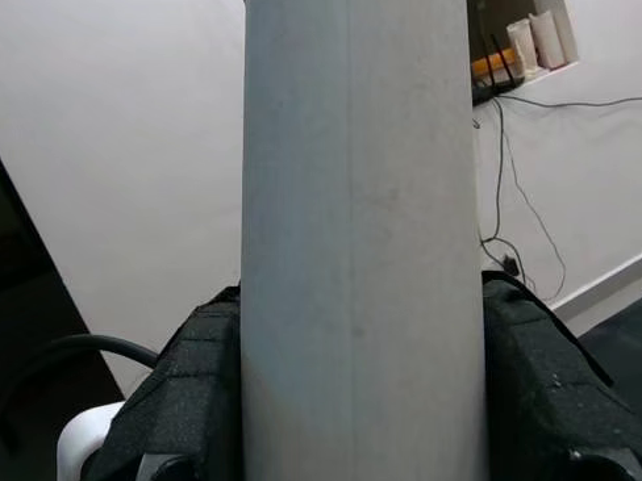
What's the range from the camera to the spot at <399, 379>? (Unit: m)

0.068 m

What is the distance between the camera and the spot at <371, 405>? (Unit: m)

0.067 m

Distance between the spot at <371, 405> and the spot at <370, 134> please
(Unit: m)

0.034 m

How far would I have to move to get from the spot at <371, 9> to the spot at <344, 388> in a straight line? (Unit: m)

0.049 m

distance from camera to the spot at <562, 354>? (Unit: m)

0.073 m

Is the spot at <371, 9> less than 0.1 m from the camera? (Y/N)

Y

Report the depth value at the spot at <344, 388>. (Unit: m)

0.067 m

